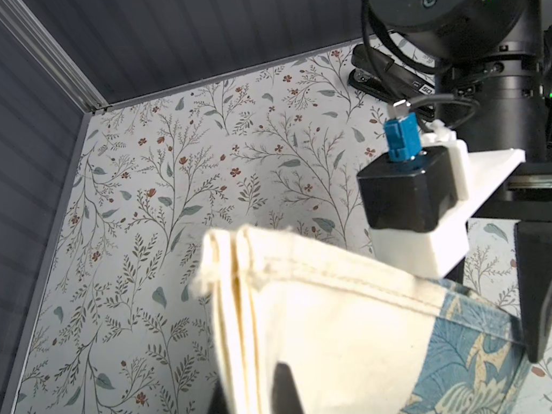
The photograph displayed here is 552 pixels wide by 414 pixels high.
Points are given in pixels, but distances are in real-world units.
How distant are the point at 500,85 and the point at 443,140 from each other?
6.5 cm

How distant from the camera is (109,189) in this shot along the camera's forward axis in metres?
0.627

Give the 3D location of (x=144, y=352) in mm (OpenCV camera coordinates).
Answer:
(-176, 179, 484)

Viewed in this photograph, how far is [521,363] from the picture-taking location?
0.234 meters

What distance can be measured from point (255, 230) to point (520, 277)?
7.31 inches

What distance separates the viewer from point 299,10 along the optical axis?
64.9cm

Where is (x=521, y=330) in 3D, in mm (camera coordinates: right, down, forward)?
(134, 62, 214)

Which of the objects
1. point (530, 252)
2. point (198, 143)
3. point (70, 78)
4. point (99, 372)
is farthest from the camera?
point (70, 78)

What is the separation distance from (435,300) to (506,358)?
101 millimetres

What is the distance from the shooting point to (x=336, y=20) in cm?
67.3

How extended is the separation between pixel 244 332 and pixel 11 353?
63.8cm

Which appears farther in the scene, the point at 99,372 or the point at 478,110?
the point at 99,372

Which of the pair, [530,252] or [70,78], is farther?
[70,78]

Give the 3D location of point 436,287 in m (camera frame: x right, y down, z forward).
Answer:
(0.064, 0.030, 0.154)

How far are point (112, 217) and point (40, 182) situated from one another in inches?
6.53

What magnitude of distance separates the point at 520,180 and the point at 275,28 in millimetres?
580

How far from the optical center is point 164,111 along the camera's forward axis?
26.98 inches

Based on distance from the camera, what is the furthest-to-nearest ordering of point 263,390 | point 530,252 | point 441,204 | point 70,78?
point 70,78, point 530,252, point 441,204, point 263,390

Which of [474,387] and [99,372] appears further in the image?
[99,372]

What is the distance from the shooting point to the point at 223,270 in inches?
2.95

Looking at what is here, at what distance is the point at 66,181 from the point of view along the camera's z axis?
2.226 ft

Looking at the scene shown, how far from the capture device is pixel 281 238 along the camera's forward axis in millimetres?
89

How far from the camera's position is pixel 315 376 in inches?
4.43
